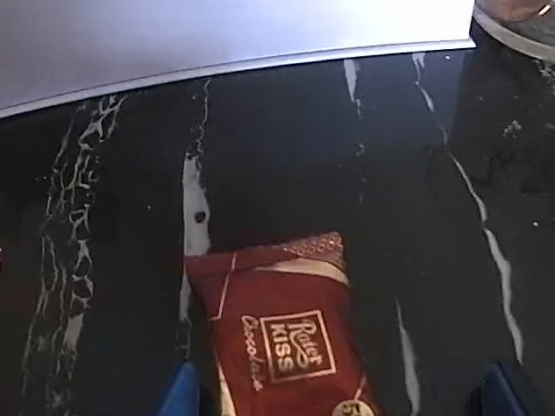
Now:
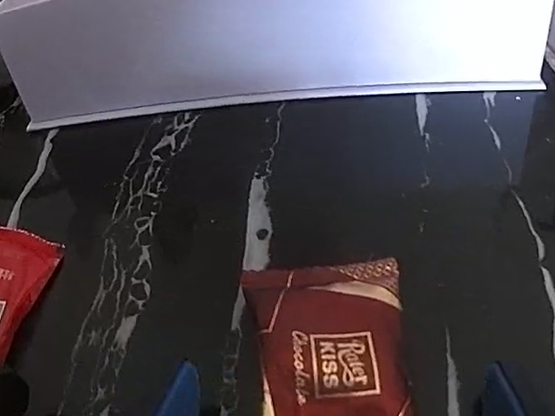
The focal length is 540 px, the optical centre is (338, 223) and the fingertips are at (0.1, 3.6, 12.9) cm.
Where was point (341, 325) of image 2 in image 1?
[290, 306]
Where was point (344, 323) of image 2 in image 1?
[292, 303]
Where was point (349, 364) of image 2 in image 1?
[302, 345]
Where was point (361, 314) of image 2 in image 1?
[309, 293]
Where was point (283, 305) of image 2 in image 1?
[229, 289]
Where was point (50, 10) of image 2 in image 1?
out of view
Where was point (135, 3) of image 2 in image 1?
out of view
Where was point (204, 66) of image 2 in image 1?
[127, 47]
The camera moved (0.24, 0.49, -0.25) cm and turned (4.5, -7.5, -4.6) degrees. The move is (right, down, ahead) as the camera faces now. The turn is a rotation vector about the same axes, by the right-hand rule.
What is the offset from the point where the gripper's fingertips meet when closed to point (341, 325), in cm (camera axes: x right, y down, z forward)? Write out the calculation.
Same point in image 1: (290, 306)
Lens distortion: small
Corrected for the turn = (290, 306) rotated by (-4.5, 7.5, 4.6) degrees = (352, 348)
Parallax in y = 348 − 325 = 23 px
Pixels from centre = 348 − 223 = 125 px
Depth = (focal length × move down − pixels from centre × move ahead) ÷ parallax = (540 × 0.49 − 125 × (-0.25)) ÷ 23 = (264.6 − (-31.25)) ÷ 23 = 295.85 ÷ 23 = 12.9 cm
Right of the camera = (x − centre x) × depth ÷ focal length = (341 − 338) × 12.9 ÷ 540 = 0.1 cm
Down from the camera = (y − centre y) × depth ÷ focal length = (325 − 223) × 12.9 ÷ 540 = 2.4 cm
From the fingertips = (right, down, depth) − fingertips = (0.1, 2.4, 12.9) − (0.1, 3.6, 12.9) = (0.0, -1.2, 0.0) cm
Between the fingers? maybe
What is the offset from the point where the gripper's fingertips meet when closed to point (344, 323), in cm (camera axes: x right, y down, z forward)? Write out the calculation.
Same point in image 1: (292, 303)
Lens distortion: small
Corrected for the turn = (292, 303) rotated by (-4.5, 7.5, 4.6) degrees = (355, 345)
Parallax in y = 345 − 323 = 22 px
Pixels from centre = 345 − 223 = 122 px
Depth = (focal length × move down − pixels from centre × move ahead) ÷ parallax = (540 × 0.49 − 122 × (-0.25)) ÷ 22 = (264.6 − (-30.5)) ÷ 22 = 295.1 ÷ 22 = 13.4 cm
Right of the camera = (x − centre x) × depth ÷ focal length = (344 − 338) × 13.4 ÷ 540 = 0.1 cm
Down from the camera = (y − centre y) × depth ÷ focal length = (323 − 223) × 13.4 ÷ 540 = 2.5 cm
From the fingertips = (right, down, depth) − fingertips = (0.1, 2.5, 13.4) − (0.1, 3.6, 12.9) = (0.0, -1.1, 0.5) cm
Between the fingers? maybe
